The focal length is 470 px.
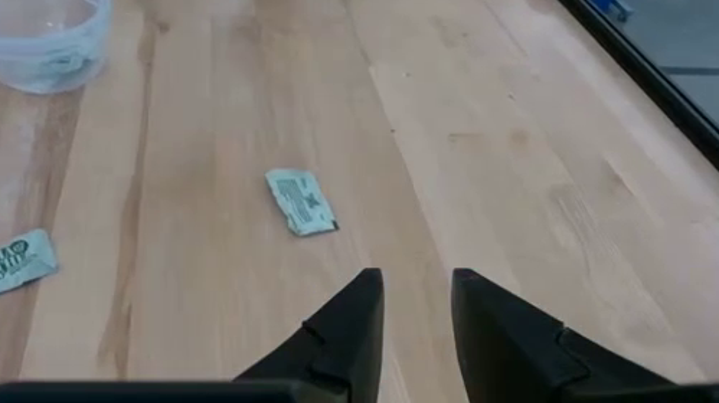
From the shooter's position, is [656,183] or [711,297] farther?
[656,183]

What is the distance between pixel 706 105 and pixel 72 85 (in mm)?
2618

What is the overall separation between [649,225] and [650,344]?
0.110 m

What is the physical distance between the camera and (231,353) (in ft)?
0.806

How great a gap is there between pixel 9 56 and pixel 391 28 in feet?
1.090

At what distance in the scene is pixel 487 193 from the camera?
1.159ft

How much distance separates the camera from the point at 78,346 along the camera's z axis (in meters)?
0.236

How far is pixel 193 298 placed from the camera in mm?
263

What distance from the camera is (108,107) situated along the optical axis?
35.1 centimetres

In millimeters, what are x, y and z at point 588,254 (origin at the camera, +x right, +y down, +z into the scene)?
(164, 38, 330)

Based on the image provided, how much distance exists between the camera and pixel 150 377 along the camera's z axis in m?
0.232

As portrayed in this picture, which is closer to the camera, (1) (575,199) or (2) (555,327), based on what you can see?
(2) (555,327)

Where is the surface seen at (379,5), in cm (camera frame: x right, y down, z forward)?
(2.3, -21.9, 52.2)

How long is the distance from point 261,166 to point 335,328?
27.4 cm

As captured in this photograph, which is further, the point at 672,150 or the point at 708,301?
the point at 672,150

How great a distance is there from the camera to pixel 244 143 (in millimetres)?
348

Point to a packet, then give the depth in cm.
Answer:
[301, 203], 31.7 cm

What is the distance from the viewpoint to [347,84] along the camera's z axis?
41.6cm
